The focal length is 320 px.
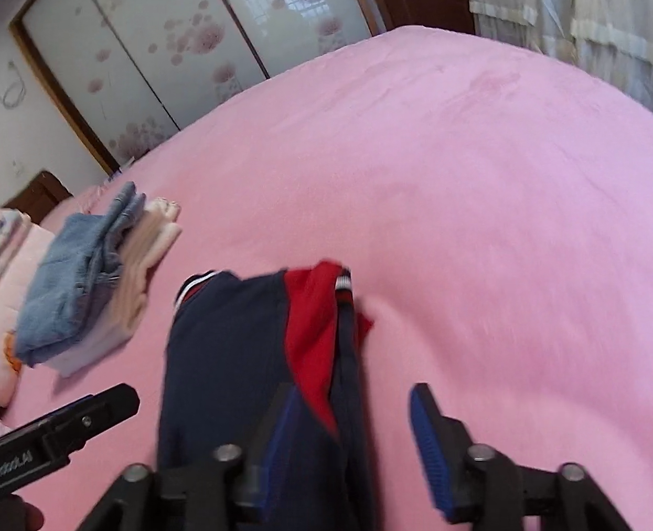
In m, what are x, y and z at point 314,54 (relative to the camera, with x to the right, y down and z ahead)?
(-0.101, -1.305, 1.672)

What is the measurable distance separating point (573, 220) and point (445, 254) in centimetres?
10.9

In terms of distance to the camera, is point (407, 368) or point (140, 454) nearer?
point (407, 368)

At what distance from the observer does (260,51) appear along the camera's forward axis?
1.62 m

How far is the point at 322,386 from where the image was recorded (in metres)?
0.17

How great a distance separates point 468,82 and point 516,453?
513 millimetres

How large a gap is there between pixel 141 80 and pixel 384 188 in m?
2.16

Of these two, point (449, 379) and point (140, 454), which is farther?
point (140, 454)

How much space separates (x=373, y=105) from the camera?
0.48 meters

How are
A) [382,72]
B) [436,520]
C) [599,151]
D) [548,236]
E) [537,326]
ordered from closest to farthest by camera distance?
1. [436,520]
2. [537,326]
3. [548,236]
4. [599,151]
5. [382,72]

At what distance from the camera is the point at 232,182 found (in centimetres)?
50.1

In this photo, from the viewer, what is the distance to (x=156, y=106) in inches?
69.59

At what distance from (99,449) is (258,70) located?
2.04 meters

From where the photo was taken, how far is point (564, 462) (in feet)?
0.35

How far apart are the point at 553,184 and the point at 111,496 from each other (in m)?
0.33

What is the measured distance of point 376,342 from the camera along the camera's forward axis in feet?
0.68

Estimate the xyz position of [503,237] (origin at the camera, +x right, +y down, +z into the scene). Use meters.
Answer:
(0.130, -0.024, 0.213)

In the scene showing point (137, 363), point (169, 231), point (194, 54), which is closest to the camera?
point (137, 363)

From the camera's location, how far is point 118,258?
0.37 meters

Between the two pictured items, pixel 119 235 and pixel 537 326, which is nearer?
pixel 537 326

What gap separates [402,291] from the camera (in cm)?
22.6

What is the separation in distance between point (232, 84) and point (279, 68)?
0.31 meters

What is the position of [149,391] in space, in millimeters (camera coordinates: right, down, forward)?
(-182, 119, 271)
